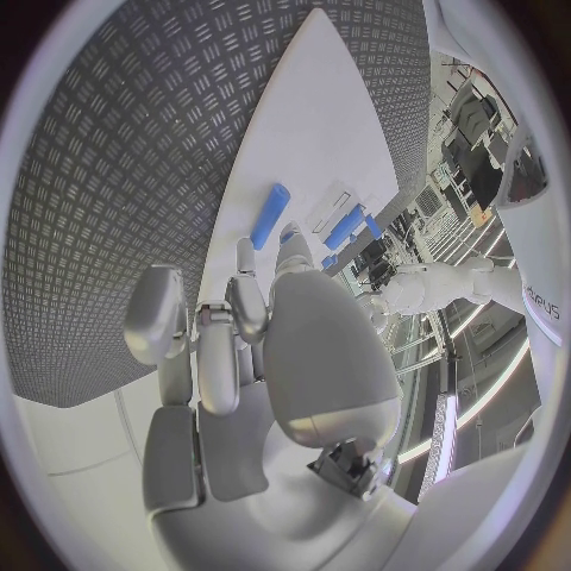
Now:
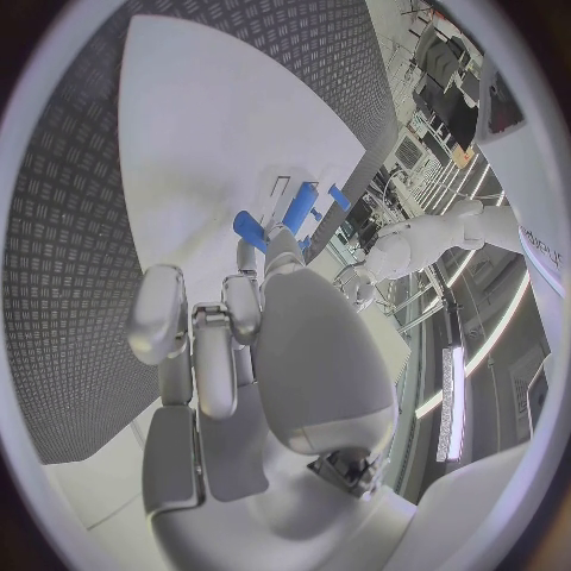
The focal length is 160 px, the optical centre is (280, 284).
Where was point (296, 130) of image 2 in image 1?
[363, 158]
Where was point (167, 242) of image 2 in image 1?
[246, 208]
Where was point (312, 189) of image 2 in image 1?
[361, 212]
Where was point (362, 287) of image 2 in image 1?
[375, 315]
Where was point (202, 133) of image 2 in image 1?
[313, 130]
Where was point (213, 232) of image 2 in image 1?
[280, 218]
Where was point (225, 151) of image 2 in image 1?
[319, 153]
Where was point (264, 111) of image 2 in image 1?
[352, 135]
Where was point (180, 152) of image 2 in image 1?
[294, 135]
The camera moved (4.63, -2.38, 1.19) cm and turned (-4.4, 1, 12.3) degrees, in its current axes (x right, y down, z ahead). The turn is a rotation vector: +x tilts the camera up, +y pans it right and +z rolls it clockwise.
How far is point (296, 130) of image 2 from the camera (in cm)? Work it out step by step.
In image 1: (363, 158)
Lens distortion: too large to triangulate
Depth ≈ 11.9 cm
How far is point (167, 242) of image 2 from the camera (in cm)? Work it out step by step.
In image 1: (246, 208)
Lens distortion: too large to triangulate
Depth ≈ 10.1 cm
